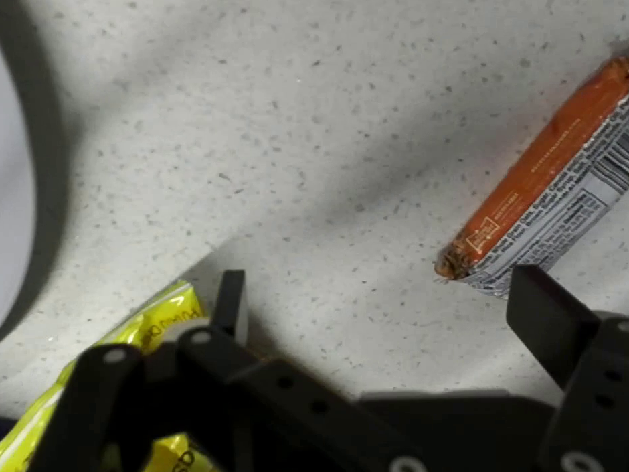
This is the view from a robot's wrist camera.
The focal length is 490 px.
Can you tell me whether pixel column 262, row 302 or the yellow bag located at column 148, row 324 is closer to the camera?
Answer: Of pixel column 262, row 302 and the yellow bag located at column 148, row 324, nearest the camera position is the yellow bag located at column 148, row 324.
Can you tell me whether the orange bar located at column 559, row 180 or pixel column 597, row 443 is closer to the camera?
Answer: Of the orange bar located at column 559, row 180 and pixel column 597, row 443, nearest the camera position is pixel column 597, row 443.
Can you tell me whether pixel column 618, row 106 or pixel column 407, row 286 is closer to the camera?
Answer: Of pixel column 618, row 106 and pixel column 407, row 286, nearest the camera position is pixel column 618, row 106.
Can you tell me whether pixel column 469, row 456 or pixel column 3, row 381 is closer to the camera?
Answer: Of pixel column 469, row 456 and pixel column 3, row 381, nearest the camera position is pixel column 469, row 456.
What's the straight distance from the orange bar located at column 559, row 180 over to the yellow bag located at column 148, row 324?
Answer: Straight-line distance, the orange bar located at column 559, row 180 to the yellow bag located at column 148, row 324: 17.6 centimeters.
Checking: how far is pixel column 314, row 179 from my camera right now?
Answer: From the viewpoint of this photo, pixel column 314, row 179 is 20.7 centimeters away.
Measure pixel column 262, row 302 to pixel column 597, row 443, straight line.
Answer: Straight-line distance, pixel column 262, row 302 to pixel column 597, row 443: 17.2 centimeters.
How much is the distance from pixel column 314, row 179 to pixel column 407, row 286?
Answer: Pixel column 314, row 179 and pixel column 407, row 286 are 7.7 centimeters apart.
